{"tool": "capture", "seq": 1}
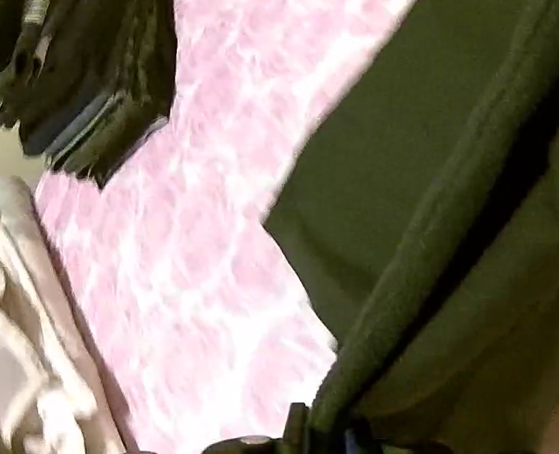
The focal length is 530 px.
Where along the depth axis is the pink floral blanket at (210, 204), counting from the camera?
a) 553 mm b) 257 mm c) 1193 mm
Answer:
a
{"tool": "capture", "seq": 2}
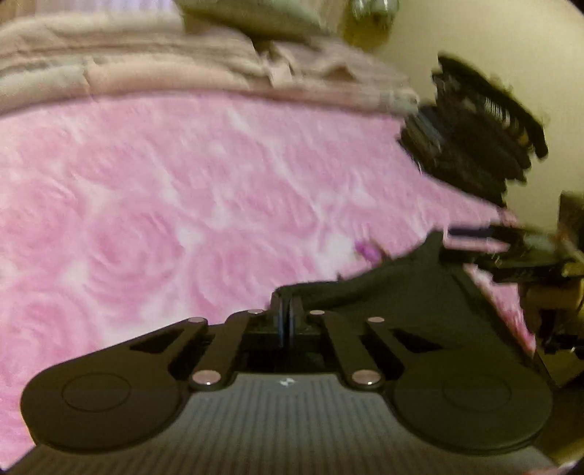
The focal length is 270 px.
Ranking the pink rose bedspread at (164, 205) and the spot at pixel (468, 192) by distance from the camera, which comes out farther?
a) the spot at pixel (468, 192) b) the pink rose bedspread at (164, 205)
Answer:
a
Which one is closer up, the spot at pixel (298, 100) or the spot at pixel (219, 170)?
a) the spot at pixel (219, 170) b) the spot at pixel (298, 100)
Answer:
a
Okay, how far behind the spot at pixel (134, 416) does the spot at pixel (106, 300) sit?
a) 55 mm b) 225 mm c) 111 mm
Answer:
c
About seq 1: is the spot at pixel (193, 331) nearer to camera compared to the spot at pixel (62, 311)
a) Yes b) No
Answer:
a
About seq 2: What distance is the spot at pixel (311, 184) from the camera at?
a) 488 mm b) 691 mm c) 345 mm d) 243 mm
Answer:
c
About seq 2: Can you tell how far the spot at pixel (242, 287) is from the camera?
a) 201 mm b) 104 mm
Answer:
a
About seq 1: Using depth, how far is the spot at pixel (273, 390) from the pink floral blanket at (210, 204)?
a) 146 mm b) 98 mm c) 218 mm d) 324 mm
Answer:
c
